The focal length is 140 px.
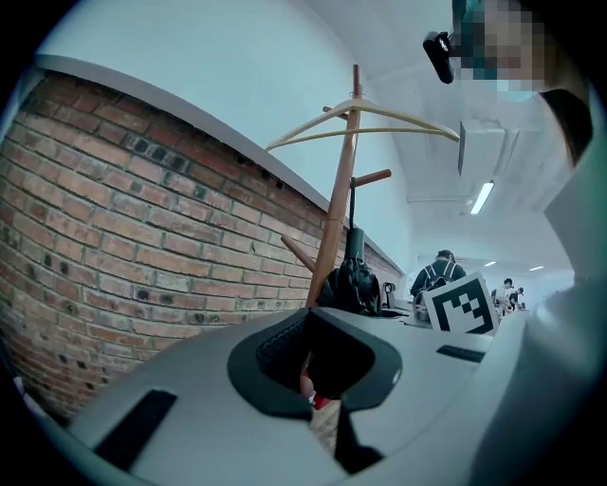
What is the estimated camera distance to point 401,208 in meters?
2.12

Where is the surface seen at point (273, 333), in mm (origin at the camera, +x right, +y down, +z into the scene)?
(-18, 52, 70)

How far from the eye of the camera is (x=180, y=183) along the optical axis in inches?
13.25

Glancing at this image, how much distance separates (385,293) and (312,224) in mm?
1985

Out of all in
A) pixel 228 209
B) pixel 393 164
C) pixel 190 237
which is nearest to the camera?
pixel 190 237

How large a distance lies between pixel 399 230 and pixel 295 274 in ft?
6.89

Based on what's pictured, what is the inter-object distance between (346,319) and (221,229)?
1.589 ft

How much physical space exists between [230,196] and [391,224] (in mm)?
1717

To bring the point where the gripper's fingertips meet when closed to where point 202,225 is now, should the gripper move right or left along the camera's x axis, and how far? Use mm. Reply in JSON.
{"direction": "left", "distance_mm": 336}

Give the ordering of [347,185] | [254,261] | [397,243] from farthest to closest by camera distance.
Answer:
[397,243]
[254,261]
[347,185]

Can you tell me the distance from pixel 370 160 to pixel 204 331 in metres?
1.44

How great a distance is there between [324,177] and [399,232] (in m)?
2.07

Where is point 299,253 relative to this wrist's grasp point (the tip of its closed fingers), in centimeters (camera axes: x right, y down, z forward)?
(-1.9, -3.0, 14.4)

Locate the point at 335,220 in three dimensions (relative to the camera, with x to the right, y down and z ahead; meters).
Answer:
(0.052, -0.035, 0.244)

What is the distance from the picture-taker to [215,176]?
1.346ft

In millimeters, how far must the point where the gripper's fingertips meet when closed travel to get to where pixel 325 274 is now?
125

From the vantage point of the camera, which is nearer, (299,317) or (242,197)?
(299,317)

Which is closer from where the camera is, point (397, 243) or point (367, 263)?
point (367, 263)

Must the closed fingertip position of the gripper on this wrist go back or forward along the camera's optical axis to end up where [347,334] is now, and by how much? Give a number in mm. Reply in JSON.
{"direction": "back", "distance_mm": 41}

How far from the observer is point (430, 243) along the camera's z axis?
3.41 meters

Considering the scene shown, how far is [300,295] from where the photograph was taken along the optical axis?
0.74 metres

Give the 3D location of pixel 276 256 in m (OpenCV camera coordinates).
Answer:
(-0.126, 0.069, 0.616)

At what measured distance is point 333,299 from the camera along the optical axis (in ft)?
0.61

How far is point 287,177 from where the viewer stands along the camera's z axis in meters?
0.52

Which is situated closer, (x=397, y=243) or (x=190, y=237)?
(x=190, y=237)

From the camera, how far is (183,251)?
362 mm

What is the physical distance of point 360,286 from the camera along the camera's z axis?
0.606ft
